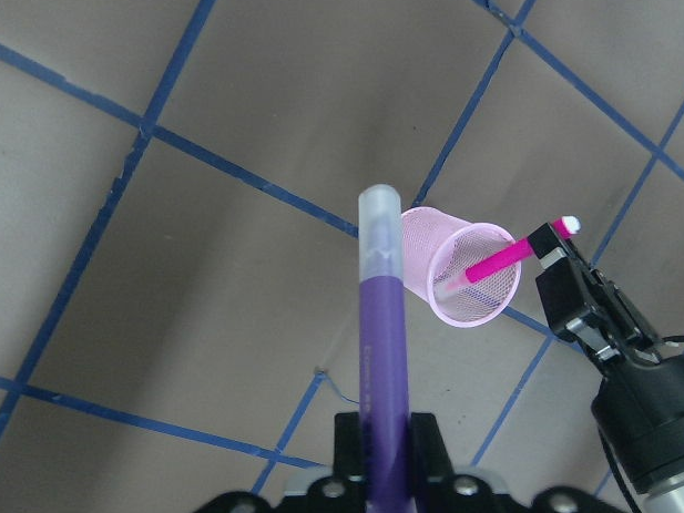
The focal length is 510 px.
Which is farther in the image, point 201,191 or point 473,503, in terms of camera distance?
point 201,191

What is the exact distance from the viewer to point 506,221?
0.55 metres

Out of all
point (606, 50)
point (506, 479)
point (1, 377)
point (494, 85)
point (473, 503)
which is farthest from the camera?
point (506, 479)

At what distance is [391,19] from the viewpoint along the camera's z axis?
0.44 metres

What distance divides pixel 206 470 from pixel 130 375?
0.14 m

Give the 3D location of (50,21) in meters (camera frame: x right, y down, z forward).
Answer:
(-0.202, -0.163, 0.355)

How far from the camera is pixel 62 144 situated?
1.251ft

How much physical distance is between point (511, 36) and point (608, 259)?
0.30 meters

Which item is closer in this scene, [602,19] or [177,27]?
[177,27]

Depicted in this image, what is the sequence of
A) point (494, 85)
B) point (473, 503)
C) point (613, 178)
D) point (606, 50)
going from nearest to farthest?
point (473, 503)
point (494, 85)
point (606, 50)
point (613, 178)

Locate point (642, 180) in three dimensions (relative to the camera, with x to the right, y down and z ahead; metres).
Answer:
(0.353, -0.090, 0.599)

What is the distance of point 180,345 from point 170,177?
151mm

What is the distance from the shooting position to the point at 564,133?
538 millimetres

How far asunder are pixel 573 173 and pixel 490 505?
525 millimetres

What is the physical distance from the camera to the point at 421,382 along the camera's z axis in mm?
577

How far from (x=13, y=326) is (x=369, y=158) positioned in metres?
0.33

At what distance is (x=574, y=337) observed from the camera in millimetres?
316

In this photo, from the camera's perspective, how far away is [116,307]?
0.43 meters

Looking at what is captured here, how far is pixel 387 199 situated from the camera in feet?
0.63

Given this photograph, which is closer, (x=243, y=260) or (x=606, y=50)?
(x=243, y=260)

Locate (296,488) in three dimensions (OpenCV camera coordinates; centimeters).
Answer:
(-1.0, 5.1, 11.2)

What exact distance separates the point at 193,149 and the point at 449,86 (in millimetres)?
239

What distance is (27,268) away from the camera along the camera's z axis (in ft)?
1.31
